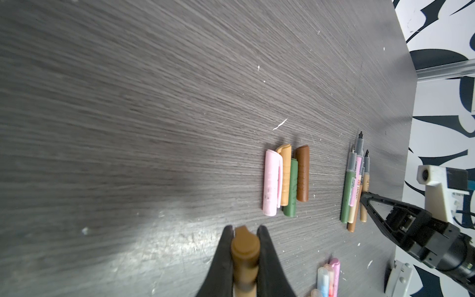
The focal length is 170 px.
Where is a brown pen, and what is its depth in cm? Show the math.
Location: (302, 152)
Edges: (302, 146), (302, 201)
Size in the image = 201 - 146 = 55 px
Physical size ≈ 5.7 cm
Distance = focal length × physical size / size in the image = 170 × 5.7 / 55 = 17.6 cm
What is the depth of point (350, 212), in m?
0.286
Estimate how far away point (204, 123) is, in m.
0.124
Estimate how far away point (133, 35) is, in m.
0.095
